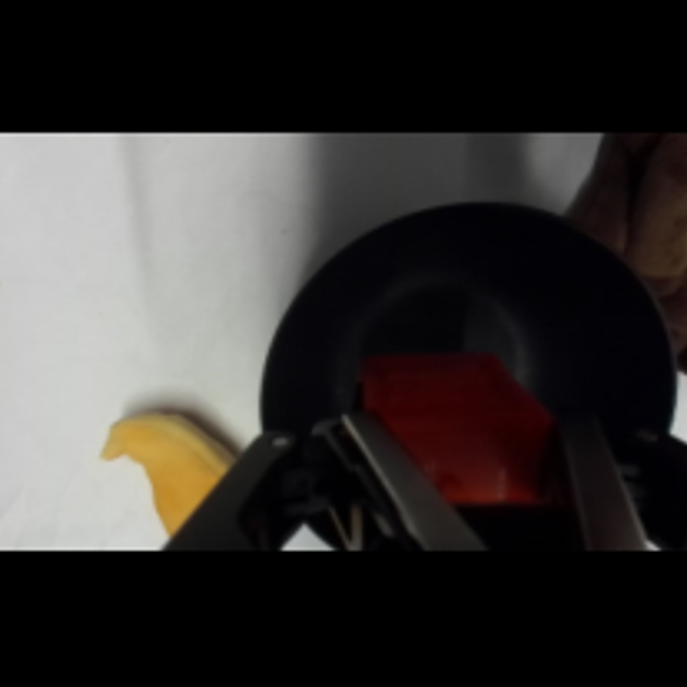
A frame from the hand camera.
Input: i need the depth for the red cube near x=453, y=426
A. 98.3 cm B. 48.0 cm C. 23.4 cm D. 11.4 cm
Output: D
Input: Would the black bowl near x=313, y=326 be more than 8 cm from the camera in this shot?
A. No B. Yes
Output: B
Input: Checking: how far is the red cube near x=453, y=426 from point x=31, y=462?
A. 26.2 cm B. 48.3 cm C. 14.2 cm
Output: A
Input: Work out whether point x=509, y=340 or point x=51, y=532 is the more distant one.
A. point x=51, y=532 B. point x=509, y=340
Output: A
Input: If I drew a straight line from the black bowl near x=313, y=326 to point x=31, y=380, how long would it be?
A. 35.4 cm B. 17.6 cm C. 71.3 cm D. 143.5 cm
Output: B
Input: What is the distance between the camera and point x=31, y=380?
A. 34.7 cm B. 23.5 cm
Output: B
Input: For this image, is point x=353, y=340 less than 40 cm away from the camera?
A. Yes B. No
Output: A
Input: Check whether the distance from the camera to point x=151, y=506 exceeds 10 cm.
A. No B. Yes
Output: B
